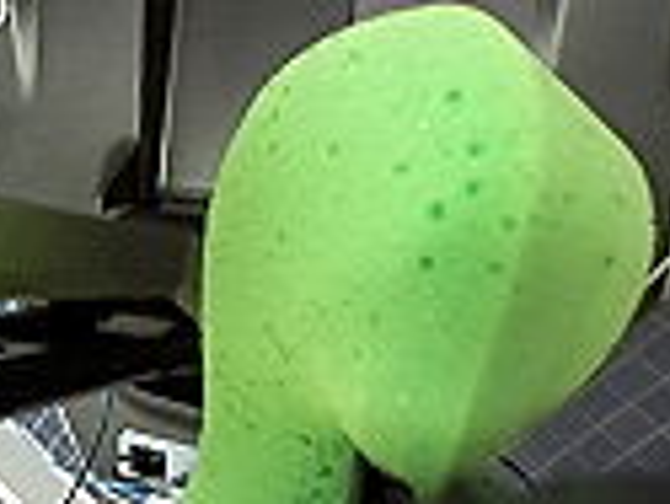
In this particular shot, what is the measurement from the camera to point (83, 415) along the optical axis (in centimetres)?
46.4

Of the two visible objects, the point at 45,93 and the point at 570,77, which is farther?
the point at 45,93

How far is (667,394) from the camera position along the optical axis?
37.7 centimetres

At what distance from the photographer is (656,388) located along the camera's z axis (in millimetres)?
379

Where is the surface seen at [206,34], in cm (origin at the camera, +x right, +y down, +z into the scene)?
(-11.8, -19.9, 42.5)

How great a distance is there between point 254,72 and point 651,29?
0.296m

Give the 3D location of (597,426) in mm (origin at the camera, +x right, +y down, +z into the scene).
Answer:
(219, 146, 397)

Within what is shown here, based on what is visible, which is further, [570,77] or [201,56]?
[201,56]

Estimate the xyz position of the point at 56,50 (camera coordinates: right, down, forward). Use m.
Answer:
(-0.260, -0.188, 0.425)

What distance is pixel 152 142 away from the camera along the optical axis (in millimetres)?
427

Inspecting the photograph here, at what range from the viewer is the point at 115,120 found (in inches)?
16.41

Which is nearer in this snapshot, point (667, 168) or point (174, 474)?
point (667, 168)

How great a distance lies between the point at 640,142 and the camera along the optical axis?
12.91 inches

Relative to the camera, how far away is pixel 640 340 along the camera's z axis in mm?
375

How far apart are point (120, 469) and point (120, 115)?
345 millimetres

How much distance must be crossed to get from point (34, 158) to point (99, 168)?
0.076 meters

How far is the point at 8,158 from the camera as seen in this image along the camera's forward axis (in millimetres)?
450

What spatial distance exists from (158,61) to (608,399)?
486 millimetres

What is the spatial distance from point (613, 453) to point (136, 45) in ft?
1.762

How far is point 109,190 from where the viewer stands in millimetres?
390

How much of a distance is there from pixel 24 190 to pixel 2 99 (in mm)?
90
